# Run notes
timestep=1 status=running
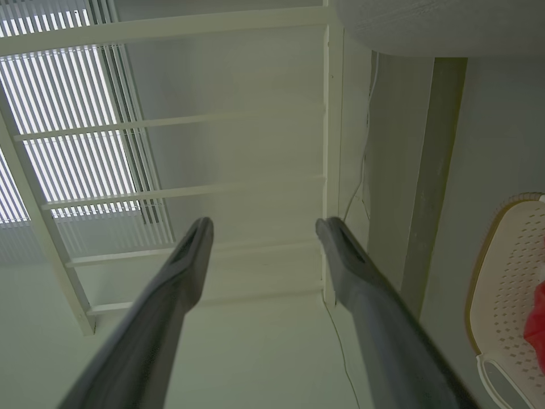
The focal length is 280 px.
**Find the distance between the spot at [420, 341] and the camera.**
Close to 6.3 centimetres.

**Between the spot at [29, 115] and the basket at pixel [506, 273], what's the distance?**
About 122.3 centimetres.

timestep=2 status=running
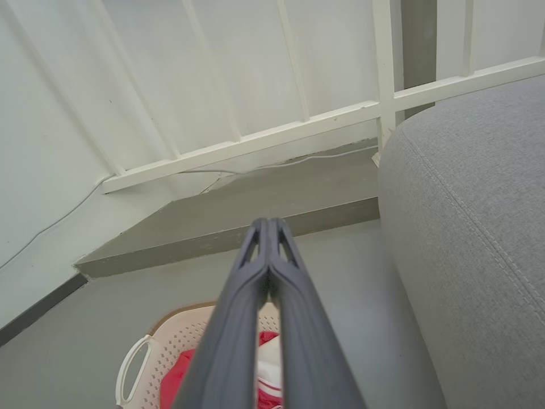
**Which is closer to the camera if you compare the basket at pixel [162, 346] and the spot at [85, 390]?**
Going with the basket at pixel [162, 346].

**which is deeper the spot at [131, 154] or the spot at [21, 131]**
The spot at [131, 154] sits farther back.

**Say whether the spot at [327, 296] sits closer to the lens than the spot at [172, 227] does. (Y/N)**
Y

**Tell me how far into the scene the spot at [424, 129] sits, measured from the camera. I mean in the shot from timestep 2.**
Roughly 40.2 centimetres from the viewpoint.

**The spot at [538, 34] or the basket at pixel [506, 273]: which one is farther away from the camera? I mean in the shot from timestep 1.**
I think the basket at pixel [506, 273].

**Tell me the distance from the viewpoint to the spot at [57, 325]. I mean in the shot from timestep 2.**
76.1 centimetres from the camera.

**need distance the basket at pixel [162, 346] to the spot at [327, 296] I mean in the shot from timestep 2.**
The distance is about 34.1 centimetres.

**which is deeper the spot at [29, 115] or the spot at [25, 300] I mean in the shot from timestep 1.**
It's the spot at [25, 300].

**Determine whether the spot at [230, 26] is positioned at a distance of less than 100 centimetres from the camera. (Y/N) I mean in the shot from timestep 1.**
Y

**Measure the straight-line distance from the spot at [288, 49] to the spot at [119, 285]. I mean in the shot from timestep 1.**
Roughly 101.6 centimetres.

